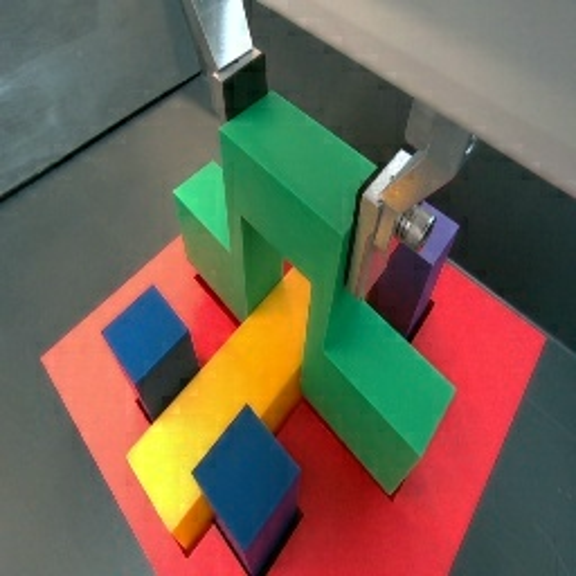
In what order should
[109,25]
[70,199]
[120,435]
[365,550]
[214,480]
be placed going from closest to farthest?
[214,480] < [365,550] < [120,435] < [70,199] < [109,25]

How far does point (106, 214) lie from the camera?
0.353 m

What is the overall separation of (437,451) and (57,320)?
29.9 cm

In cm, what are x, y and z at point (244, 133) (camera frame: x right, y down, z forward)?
(-1.5, -4.6, 13.9)

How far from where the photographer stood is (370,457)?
169mm

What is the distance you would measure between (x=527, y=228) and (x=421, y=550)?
0.207 metres

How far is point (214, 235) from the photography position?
19.1 centimetres

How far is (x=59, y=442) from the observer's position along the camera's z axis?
24.9 cm

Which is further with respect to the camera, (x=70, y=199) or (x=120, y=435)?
(x=70, y=199)

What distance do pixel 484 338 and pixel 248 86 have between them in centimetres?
18.6

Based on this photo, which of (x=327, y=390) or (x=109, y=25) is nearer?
(x=327, y=390)

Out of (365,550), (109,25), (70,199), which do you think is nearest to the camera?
(365,550)

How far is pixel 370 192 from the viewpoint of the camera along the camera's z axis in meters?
0.107

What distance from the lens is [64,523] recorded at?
0.224 m

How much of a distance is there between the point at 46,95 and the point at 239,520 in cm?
41.9

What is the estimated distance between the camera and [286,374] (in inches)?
7.17

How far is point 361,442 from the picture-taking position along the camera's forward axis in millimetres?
169

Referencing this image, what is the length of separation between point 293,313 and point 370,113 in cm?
21.0

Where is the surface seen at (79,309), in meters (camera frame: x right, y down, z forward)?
(-0.174, 0.014, 0.301)

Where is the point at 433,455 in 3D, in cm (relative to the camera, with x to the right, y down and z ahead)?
(8.2, 6.9, 19.0)

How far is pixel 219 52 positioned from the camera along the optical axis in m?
0.133

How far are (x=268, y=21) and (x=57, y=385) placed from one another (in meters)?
0.333

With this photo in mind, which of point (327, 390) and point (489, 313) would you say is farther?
point (489, 313)
